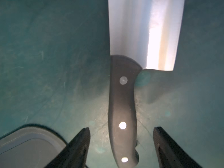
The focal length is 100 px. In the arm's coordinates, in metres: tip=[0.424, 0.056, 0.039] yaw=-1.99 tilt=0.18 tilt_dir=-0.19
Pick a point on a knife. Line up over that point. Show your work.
Knife: at (123, 91)
Going straight down, the gripper lands at: (123, 136)
Gap right in the image: about -0.001 m
Gap up in the image: about 0.044 m
Image right, in the arm's axes = (cos(yaw), sin(yaw)) = (cos(-1.99), sin(-1.99)) = (-0.407, -0.913)
Image up, in the arm's axes = (-sin(yaw), cos(yaw)) = (0.913, -0.407)
Move = gap right * image right + gap up * image up = -0.001 * (-0.407, -0.913) + 0.044 * (0.913, -0.407) = (0.041, -0.017) m
New position = tip + move = (0.424, 0.056) + (0.041, -0.017) = (0.465, 0.039) m
Distance to move = sqrt(0.041^2 + (-0.017)^2) = 0.044 m
Lined up to begin with (within 0.02 m)? 0.044 >= 0.02, so no
